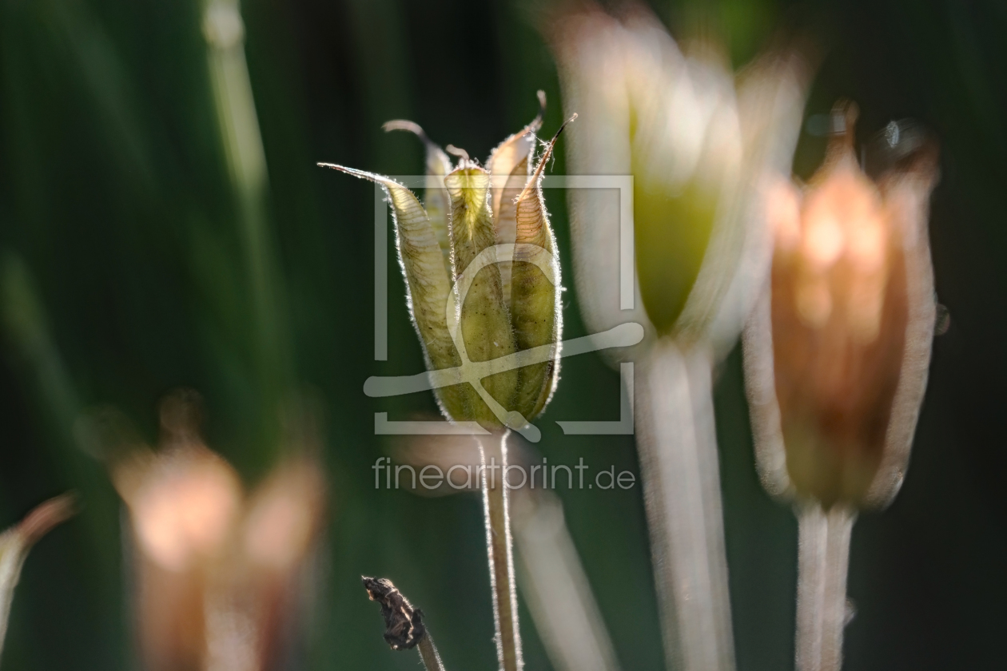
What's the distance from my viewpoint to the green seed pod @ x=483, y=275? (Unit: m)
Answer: about 0.053 metres
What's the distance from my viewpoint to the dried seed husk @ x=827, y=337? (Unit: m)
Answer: about 0.057 metres
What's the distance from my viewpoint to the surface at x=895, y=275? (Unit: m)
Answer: about 0.057 metres
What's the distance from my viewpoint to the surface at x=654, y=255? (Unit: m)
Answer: about 0.061 metres
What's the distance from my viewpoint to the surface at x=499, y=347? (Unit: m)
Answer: about 0.054 metres
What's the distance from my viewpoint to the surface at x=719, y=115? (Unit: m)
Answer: about 0.061 metres
